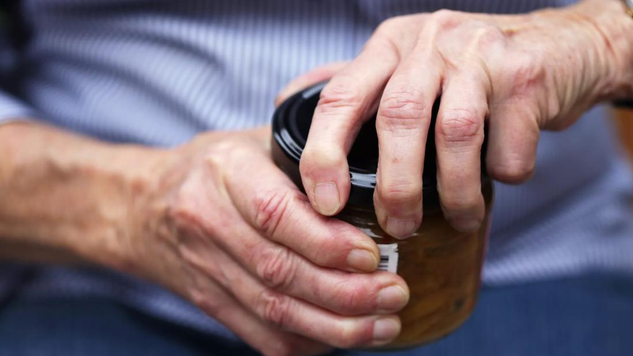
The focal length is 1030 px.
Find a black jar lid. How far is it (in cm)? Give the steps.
Position in the image: (357, 154)
Edges: (272, 124), (483, 170)
Size in the image = √((483 - 272)² + (170 - 124)²) = 216 px
Actual size ≈ 7.2 cm
Depth = focal length · actual size / size in the image = 1030 · 7.2 / 216 = 34.3 cm
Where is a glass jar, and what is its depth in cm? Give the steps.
Position in the image: (414, 256)
Edges: (293, 96), (470, 313)
Size in the image = √((470 - 293)² + (313 - 96)²) = 280 px
Actual size ≈ 9.3 cm
Depth = focal length · actual size / size in the image = 1030 · 9.3 / 280 = 34.2 cm
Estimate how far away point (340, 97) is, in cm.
34.0
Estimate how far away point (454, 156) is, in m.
0.32
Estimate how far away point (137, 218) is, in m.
0.41
